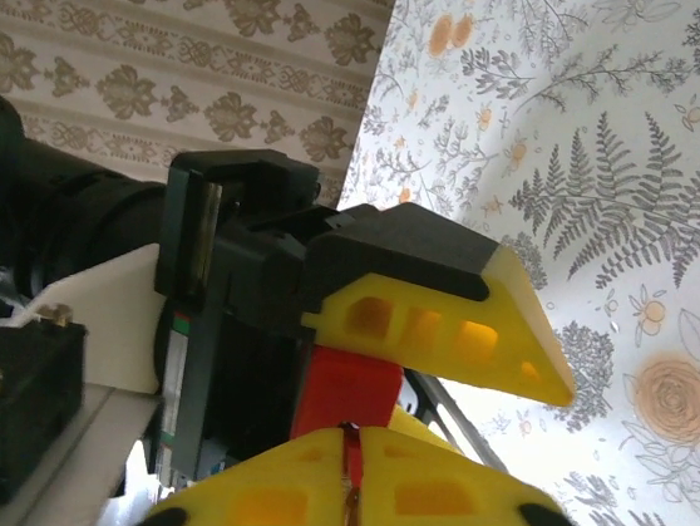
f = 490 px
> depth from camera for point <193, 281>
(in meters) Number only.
0.120
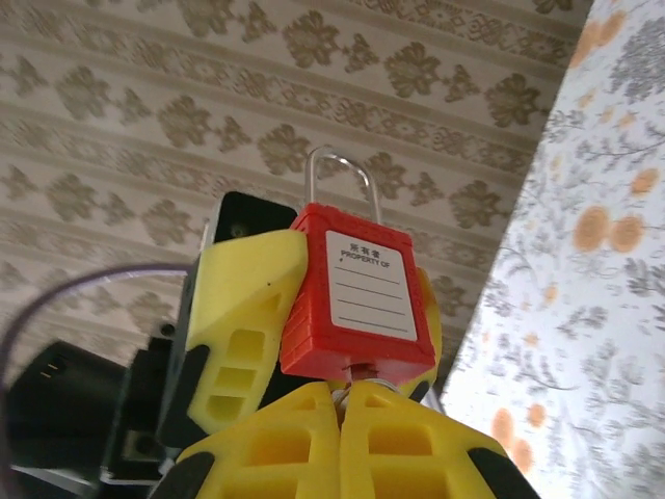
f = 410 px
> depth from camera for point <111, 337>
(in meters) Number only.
0.611
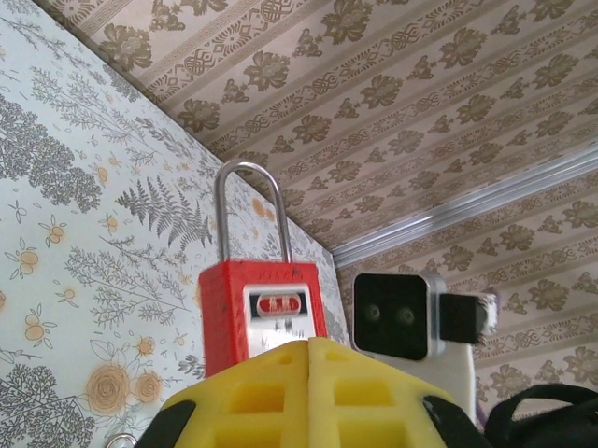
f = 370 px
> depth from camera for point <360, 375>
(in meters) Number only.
0.072
